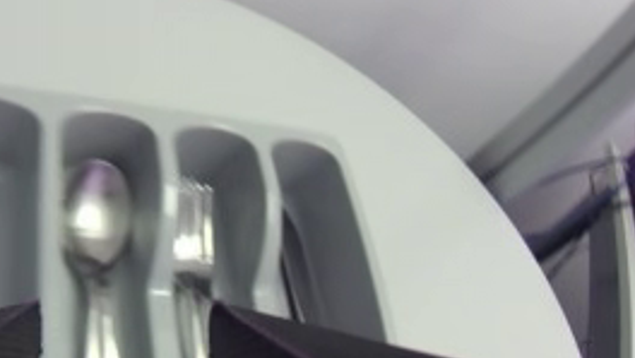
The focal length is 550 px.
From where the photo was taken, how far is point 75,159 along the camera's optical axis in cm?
28.2

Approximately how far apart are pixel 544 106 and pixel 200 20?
14.60 inches

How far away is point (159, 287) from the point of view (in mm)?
273

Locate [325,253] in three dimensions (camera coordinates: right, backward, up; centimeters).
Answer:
(0.7, -36.0, -4.8)

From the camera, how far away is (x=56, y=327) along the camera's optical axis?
8.02 inches

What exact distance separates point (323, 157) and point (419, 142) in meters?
0.219

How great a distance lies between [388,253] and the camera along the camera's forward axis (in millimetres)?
438

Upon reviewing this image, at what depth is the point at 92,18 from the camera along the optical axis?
1.302ft

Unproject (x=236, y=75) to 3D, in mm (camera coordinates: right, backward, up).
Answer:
(-66, -453, 87)

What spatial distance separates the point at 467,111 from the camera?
93.0cm

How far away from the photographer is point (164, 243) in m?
0.275

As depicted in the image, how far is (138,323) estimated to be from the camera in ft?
0.879

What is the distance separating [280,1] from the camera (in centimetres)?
59.7

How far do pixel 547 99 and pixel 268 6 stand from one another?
0.327 m

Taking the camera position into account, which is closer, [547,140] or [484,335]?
[484,335]

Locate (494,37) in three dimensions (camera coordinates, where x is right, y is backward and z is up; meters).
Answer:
(0.277, -0.779, 0.203)

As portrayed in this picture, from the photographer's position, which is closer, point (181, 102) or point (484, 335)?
point (181, 102)

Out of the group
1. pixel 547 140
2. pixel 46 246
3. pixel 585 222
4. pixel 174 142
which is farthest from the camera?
pixel 585 222

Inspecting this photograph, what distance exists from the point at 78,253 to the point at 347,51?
0.513 meters

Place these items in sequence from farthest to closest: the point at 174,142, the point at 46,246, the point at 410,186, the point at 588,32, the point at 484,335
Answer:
the point at 588,32, the point at 410,186, the point at 484,335, the point at 174,142, the point at 46,246

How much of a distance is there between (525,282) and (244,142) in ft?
1.213

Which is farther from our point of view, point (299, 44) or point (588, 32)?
point (588, 32)

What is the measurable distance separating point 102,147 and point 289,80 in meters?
0.235
